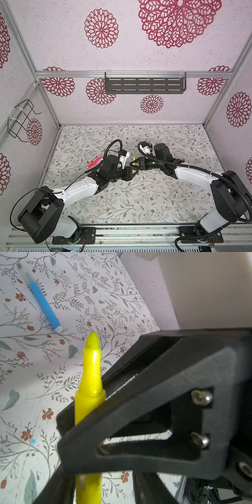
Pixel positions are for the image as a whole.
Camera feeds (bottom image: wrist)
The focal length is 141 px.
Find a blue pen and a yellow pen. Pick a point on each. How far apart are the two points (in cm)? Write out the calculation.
Blue pen: pixel (45, 303), depth ≈ 26.6 cm
Yellow pen: pixel (90, 374), depth ≈ 6.7 cm
Offset in the image plane ≈ 16.6 cm
Depth offset = 26.6 − 6.7 = 19.9 cm
Total distance = √(offset in the image plane² + depth offset²) = √(16.6² + 19.9²) = 25.9 cm
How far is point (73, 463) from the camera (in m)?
0.062
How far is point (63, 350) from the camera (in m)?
0.268
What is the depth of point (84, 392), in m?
0.067
